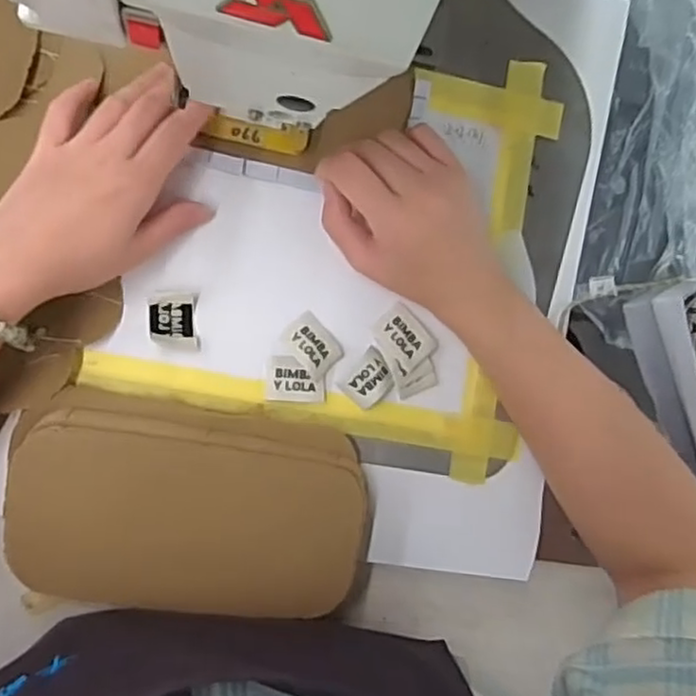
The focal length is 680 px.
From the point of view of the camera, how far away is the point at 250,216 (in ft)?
1.382

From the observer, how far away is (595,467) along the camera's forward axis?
1.278ft

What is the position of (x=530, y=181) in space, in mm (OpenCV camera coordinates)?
(120, -110, 457)

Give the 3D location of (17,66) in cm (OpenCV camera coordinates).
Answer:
(-18.8, -16.0, 38.7)

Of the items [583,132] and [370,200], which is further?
[583,132]

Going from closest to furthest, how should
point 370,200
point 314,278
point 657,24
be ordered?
point 370,200, point 314,278, point 657,24

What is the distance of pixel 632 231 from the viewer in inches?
20.01

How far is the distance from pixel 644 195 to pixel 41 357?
0.422 meters

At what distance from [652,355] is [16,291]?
1.342 ft

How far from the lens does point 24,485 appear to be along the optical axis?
36.8 cm

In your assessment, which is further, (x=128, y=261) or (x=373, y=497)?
(x=373, y=497)

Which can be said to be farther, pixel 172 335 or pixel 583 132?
pixel 583 132

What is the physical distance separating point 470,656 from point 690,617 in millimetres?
171

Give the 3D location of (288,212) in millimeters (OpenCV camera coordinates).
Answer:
(-37, -84, 424)

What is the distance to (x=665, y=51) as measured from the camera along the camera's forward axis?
50.2 centimetres

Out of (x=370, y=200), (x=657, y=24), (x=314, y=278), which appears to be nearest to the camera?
(x=370, y=200)

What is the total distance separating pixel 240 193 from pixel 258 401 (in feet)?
0.422

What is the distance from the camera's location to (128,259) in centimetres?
38.0

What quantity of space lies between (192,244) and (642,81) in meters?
0.353

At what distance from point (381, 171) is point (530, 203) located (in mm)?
134

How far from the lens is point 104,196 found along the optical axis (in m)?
0.365

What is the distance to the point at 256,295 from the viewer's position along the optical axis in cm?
42.0

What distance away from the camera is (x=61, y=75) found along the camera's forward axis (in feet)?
1.317
